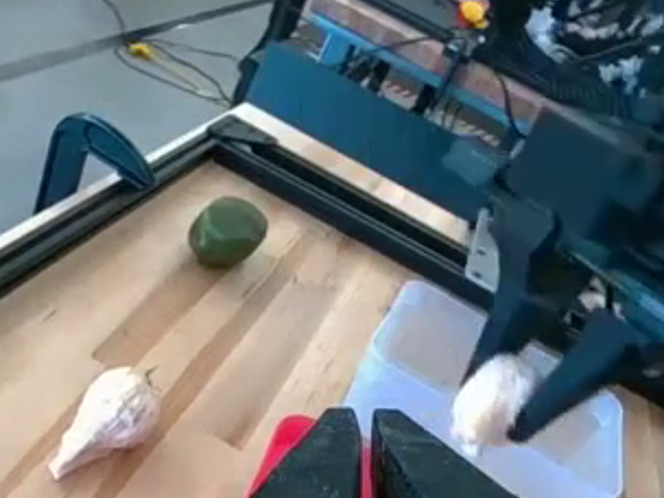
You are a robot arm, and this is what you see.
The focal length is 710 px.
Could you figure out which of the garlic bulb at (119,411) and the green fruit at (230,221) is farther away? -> the green fruit
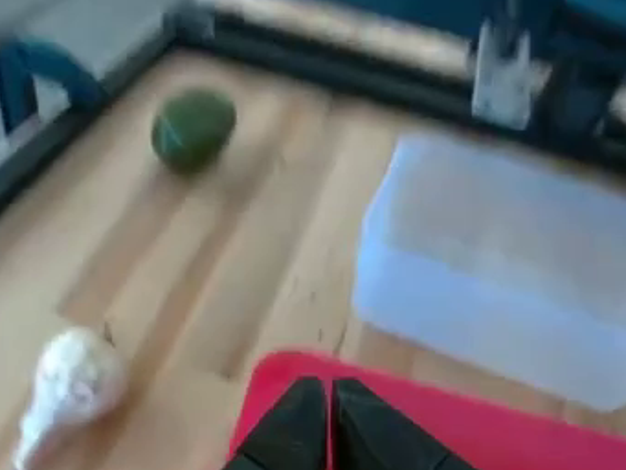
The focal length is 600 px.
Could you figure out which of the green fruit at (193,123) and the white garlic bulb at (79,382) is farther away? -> the green fruit
